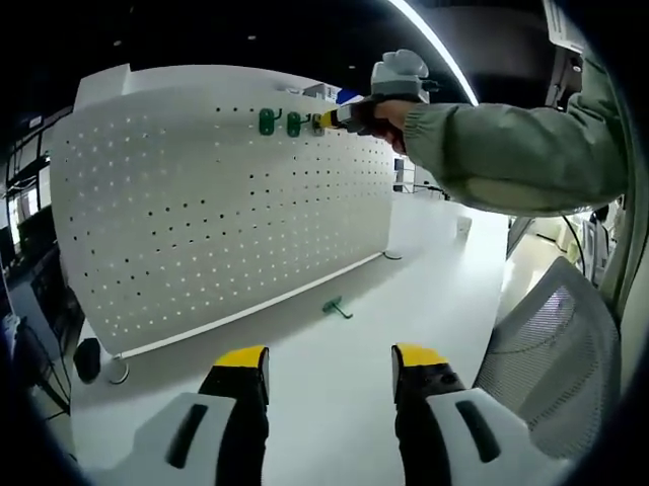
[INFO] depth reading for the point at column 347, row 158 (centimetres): 41
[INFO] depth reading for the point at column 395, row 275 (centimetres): 49
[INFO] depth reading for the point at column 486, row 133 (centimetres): 14
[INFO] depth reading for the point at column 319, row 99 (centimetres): 32
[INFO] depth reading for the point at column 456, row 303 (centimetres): 38
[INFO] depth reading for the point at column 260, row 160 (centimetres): 29
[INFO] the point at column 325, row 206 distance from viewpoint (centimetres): 41
